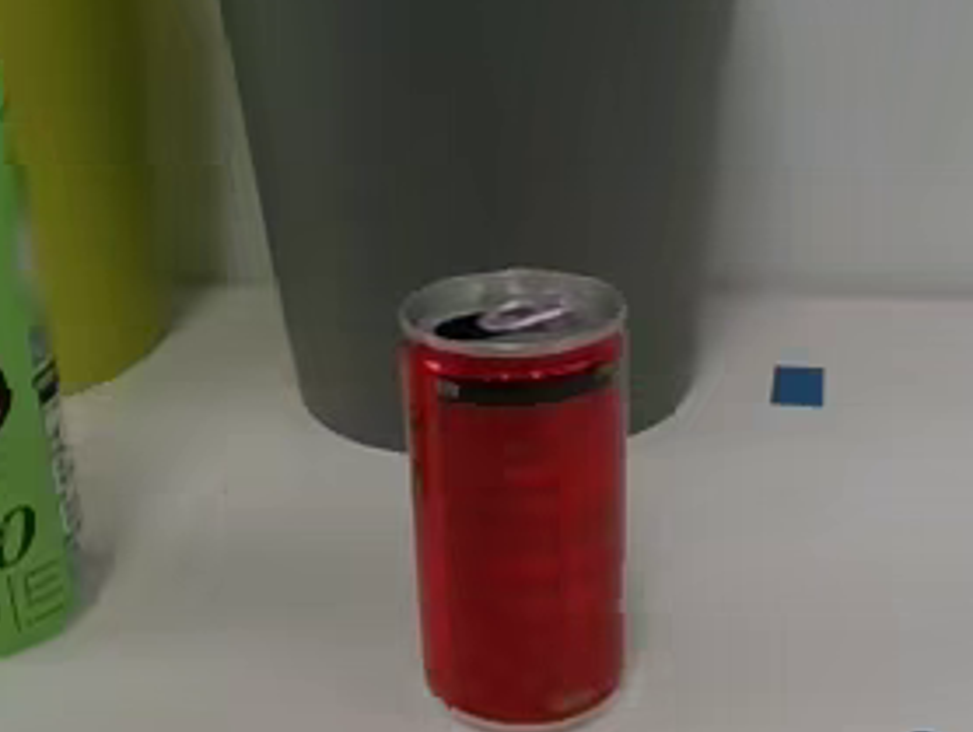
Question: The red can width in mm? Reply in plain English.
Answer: The estimated width of the red can is 50 mm.

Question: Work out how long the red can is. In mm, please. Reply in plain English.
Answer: Measured end to end, the red can is approximately 113 mm.

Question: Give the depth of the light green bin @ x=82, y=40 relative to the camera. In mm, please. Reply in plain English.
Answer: The camera sees the light green bin @ x=82, y=40 at a depth of 525 mm.

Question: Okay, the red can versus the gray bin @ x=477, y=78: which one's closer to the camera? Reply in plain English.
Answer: Comparing how far the red can and the gray bin @ x=477, y=78 are from the camera, the nearer is the red can.

